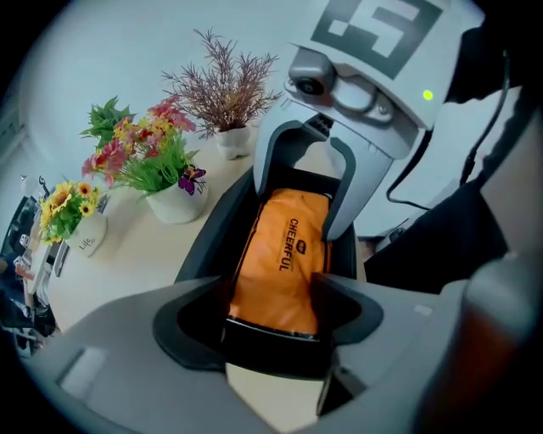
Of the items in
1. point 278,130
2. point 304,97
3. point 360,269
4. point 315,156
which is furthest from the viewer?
point 315,156

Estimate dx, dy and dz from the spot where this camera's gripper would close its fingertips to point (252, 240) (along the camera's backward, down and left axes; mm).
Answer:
(-7, -29, 26)

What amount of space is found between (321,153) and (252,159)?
0.219 metres

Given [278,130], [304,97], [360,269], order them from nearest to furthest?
[304,97]
[278,130]
[360,269]

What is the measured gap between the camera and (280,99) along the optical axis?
9.1 centimetres

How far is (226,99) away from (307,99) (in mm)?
224

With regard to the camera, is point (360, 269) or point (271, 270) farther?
point (360, 269)

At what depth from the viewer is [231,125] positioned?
0.846 feet

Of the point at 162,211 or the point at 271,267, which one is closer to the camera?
the point at 271,267

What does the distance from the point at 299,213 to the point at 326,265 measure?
0.058 meters

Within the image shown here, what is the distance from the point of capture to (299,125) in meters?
0.090

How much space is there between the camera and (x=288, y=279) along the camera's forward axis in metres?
0.108

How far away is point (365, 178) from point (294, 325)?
0.119m

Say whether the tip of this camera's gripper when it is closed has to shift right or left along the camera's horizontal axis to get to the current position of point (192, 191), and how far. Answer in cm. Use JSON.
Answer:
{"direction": "left", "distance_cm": 12.6}

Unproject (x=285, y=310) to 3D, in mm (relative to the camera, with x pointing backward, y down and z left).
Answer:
(-80, 70, -10)

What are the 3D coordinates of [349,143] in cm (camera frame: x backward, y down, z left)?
(-7.6, -5.1, -5.6)

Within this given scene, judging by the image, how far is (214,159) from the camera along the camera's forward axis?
12.71 inches

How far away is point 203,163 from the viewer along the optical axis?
0.313 metres

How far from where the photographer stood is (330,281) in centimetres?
7.0

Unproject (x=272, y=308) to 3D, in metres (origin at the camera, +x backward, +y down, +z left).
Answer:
(-0.081, 0.068, -0.001)

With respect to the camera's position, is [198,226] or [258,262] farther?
[198,226]

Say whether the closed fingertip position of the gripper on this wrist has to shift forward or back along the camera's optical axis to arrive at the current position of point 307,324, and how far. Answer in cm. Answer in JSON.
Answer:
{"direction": "back", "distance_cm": 3.5}

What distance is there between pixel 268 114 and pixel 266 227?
0.108 meters

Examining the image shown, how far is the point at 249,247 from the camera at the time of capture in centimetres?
11.2

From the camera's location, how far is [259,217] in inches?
5.22

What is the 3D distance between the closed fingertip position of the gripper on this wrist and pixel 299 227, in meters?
0.047

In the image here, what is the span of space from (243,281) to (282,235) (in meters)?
0.055
